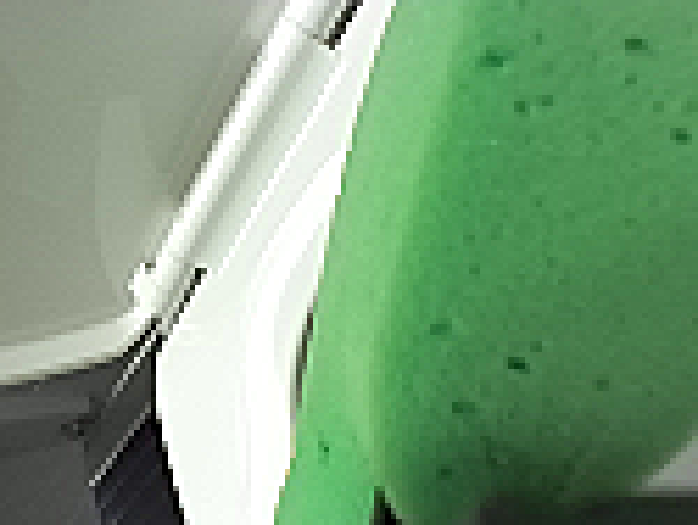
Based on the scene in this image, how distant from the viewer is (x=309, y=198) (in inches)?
9.26

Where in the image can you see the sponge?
[561, 265]

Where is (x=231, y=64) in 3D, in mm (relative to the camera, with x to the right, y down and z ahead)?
(-55, -93, 229)

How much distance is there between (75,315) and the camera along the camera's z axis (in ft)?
0.885

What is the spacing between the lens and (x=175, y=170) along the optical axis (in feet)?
0.827

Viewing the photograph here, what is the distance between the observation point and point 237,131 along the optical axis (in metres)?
0.239

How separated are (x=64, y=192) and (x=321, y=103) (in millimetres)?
131

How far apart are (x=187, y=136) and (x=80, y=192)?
0.058 m

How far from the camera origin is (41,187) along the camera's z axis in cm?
22.7

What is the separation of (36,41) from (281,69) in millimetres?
99

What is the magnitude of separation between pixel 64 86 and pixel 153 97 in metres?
0.036

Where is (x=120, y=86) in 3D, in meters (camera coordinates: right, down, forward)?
(-0.102, -0.079, 0.217)

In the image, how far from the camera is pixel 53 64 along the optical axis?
0.199 m

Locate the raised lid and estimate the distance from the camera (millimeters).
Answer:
[30,181], 223 millimeters

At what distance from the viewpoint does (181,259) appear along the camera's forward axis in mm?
268

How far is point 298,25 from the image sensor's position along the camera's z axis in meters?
0.218
